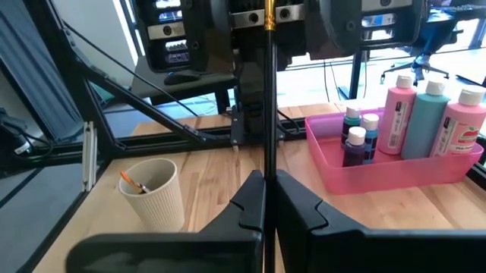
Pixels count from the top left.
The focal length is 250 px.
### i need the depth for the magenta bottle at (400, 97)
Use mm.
439mm

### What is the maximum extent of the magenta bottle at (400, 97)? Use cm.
15.7cm

